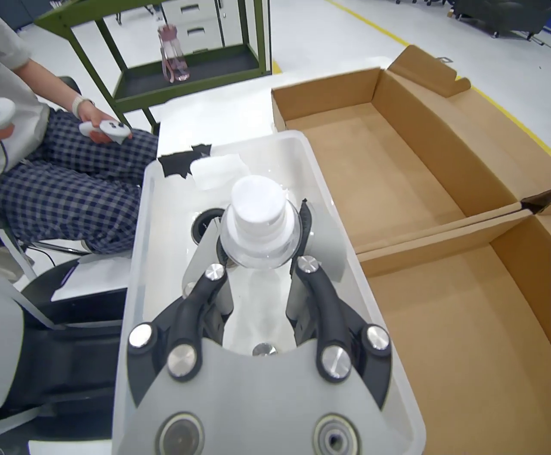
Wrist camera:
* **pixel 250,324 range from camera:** 237 mm
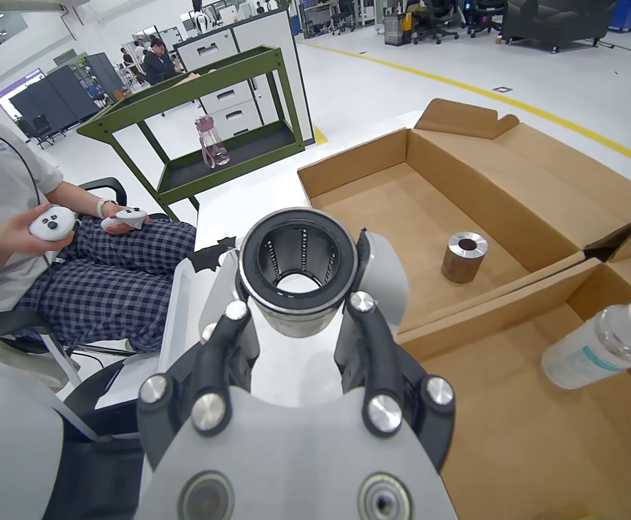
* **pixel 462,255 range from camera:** 242 mm
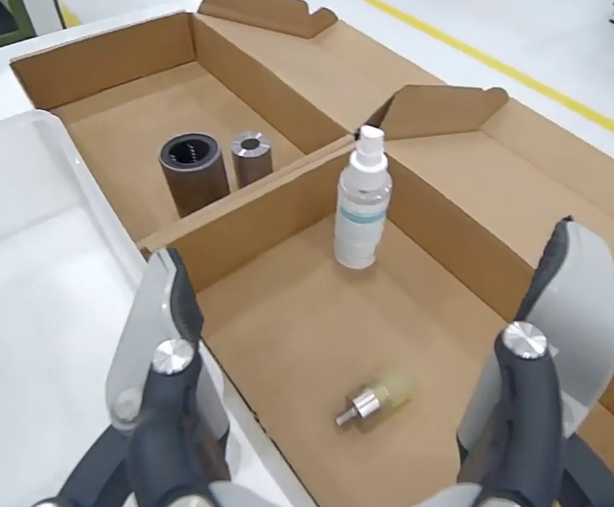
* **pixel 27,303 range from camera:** 372 mm
